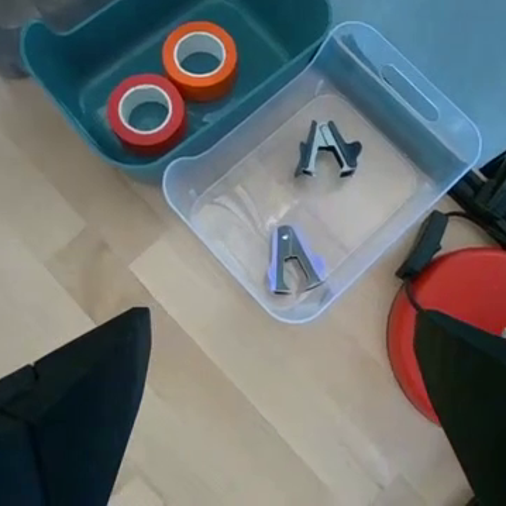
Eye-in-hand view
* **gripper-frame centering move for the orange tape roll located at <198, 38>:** Left by 50 mm, up by 88 mm
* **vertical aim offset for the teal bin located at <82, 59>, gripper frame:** Up by 71 mm
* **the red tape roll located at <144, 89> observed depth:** 370 mm
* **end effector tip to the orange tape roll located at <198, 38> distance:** 339 mm
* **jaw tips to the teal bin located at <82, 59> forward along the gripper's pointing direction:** 297 mm
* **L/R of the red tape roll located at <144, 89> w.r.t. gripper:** Left
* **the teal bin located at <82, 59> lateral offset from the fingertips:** Left by 140 mm
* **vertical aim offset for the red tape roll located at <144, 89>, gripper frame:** Up by 48 mm
